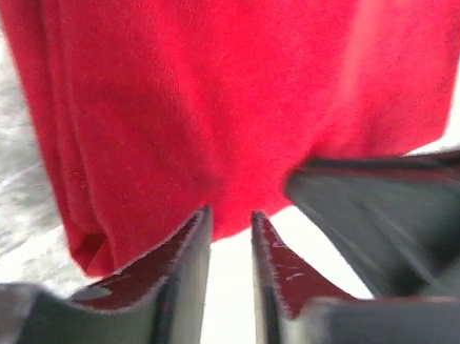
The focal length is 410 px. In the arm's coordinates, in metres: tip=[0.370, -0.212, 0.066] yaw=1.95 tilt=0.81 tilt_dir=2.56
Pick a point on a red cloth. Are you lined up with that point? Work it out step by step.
Red cloth: pixel (200, 52)
Spot straight below the gripper: (188, 190)
Gap right in the image ≈ 0.009 m
Gap up in the image ≈ 0.055 m
Image right, in the arm's axes = (cos(yaw), sin(yaw)) = (cos(1.95), sin(1.95)) = (-0.370, 0.929)
Image up, in the arm's axes = (-sin(yaw), cos(yaw)) = (-0.929, -0.370)
Move = gap right × image right + gap up × image up = 0.009 × (-0.370, 0.929) + 0.055 × (-0.929, -0.370) = (-0.054, -0.012) m
Goal = tip + move = (0.370, -0.212) + (-0.054, -0.012) = (0.316, -0.224) m
Length of the move = √((-0.054)² + (-0.012)²) = 0.055 m
Lined up (within 0.02 m)? 0.055 ≥ 0.02, so no
